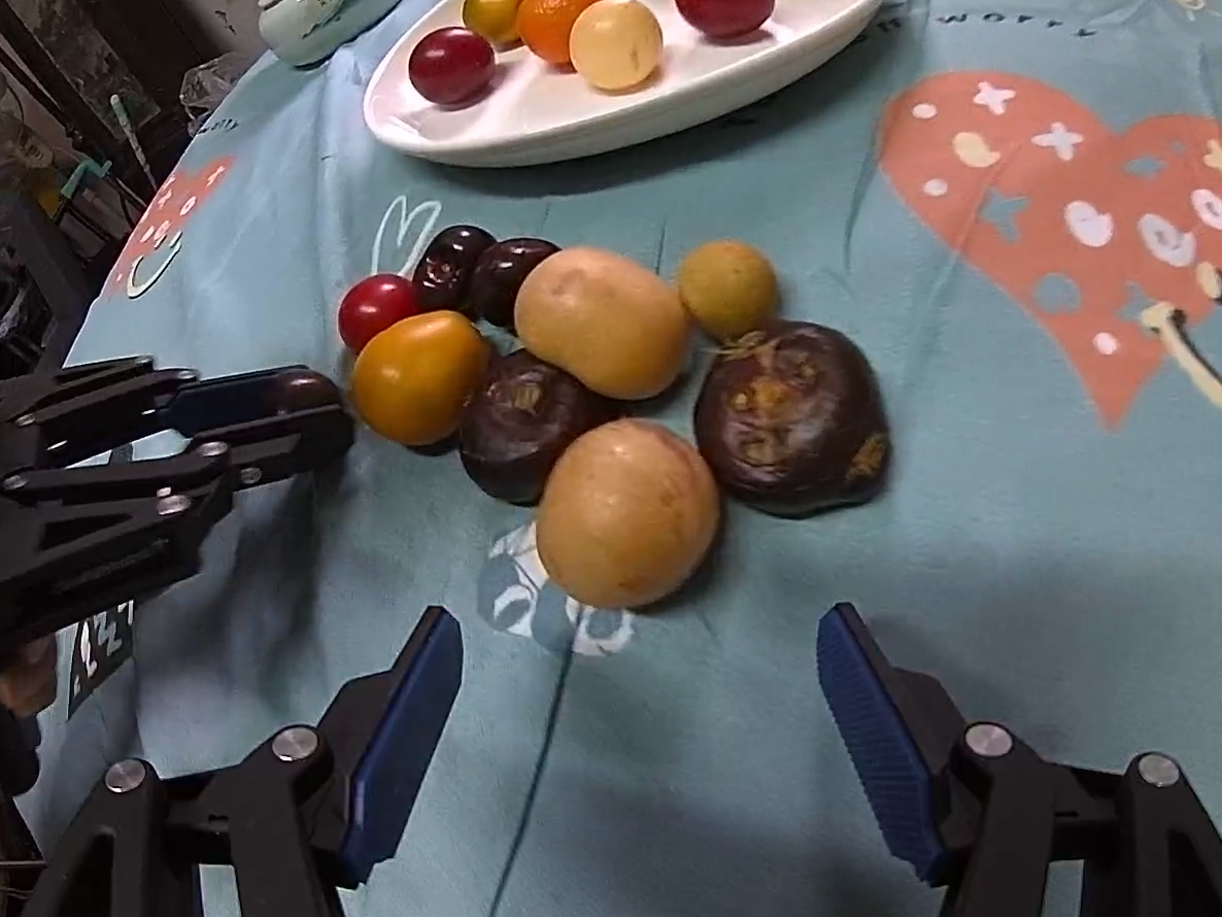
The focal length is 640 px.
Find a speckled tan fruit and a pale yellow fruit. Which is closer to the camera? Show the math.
Speckled tan fruit: pixel (590, 312), depth ≈ 14.4 cm
Pale yellow fruit: pixel (631, 499), depth ≈ 12.2 cm
Comparison: 12.2 < 14.4
Answer: pale yellow fruit
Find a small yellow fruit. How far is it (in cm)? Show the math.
Location: (728, 284)
Edge pixels: (686, 308), (771, 266)
Size in the image = sqrt((771 - 686)^2 + (308 - 266)^2) = 95 px
Real size ≈ 2.4 cm
Distance = focal length * real size / size in the image = 640 * 2.4 / 95 = 16.2 cm
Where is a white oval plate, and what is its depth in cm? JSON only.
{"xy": [751, 66], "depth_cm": 16.3}
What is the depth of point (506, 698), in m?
0.148
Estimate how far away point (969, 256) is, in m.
0.155
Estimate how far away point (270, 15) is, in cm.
35.6
